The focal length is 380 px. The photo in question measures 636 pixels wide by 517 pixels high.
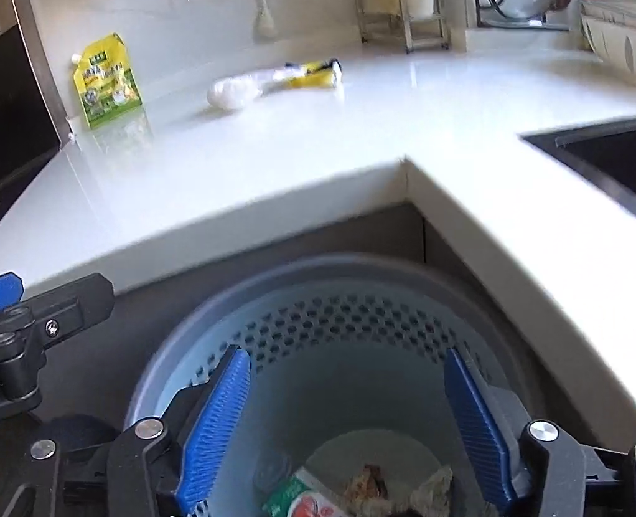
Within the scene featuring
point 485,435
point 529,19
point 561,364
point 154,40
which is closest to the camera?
point 485,435

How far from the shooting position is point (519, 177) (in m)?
0.22

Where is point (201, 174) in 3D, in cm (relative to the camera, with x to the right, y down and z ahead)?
(-10.2, -7.3, 31.8)

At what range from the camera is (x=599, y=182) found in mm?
201

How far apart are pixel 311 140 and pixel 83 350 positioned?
0.28 meters

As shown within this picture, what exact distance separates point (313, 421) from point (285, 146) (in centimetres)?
29.7

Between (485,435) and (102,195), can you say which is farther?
(102,195)

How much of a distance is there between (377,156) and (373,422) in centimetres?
31.4

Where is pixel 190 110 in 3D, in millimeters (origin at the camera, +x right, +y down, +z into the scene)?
(-194, -221, 525)

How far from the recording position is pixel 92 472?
64mm

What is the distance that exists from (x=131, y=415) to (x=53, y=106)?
0.71m

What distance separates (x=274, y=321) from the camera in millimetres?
320

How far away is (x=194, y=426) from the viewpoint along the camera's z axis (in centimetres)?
7.9

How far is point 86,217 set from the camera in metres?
0.31

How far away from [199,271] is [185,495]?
23.7 centimetres

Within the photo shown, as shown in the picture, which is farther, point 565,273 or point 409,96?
point 409,96

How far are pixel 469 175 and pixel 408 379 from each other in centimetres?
20.0

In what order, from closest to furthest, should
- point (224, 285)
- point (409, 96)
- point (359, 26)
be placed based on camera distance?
1. point (224, 285)
2. point (409, 96)
3. point (359, 26)

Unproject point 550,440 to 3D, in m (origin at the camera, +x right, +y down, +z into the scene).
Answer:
(0.049, 0.039, 0.064)

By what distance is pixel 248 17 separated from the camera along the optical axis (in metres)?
0.66

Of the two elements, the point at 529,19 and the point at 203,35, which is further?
the point at 203,35

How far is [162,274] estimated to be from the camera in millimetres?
274

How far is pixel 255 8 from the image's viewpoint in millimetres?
653
